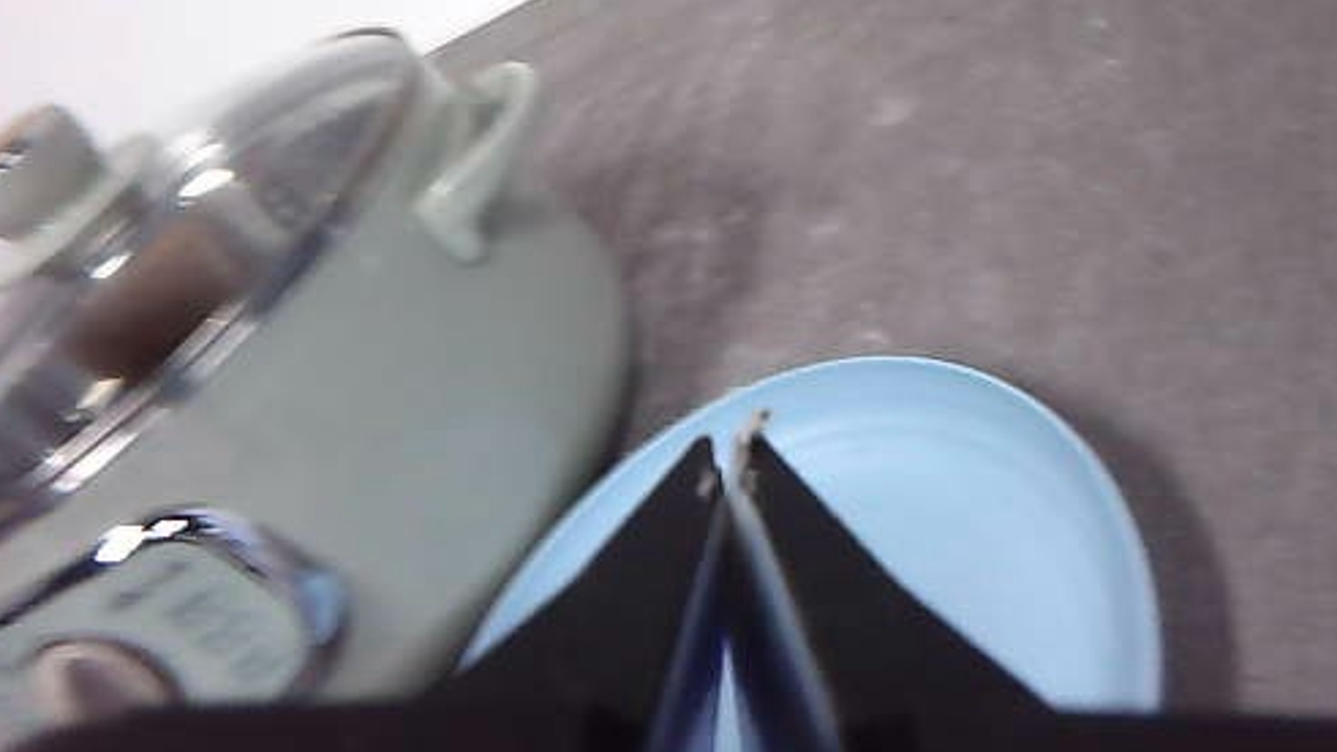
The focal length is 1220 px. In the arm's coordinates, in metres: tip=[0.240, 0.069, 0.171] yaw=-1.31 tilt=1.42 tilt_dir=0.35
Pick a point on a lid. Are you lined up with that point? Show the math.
Lid: pixel (69, 385)
Where the gripper would land if lowered vertically: below the image
Error right in the image ≈ -0.308 m
Error up in the image ≈ 0.259 m
Image right, in the arm's axes = (cos(yaw), sin(yaw)) = (cos(-1.31), sin(-1.31)) = (0.258, -0.966)
Image up, in the arm's axes = (-sin(yaw), cos(yaw)) = (0.966, 0.258)
Move = error right × image right + error up × image up = -0.308 × (0.258, -0.966) + 0.259 × (0.966, 0.258) = (0.171, 0.364) m
Goal = tip + move = (0.240, 0.069) + (0.171, 0.364) = (0.411, 0.433) m
Length of the move = √(0.171² + 0.364²) = 0.402 m
Lined up (within 0.02 m)? 0.402 ≥ 0.02, so no
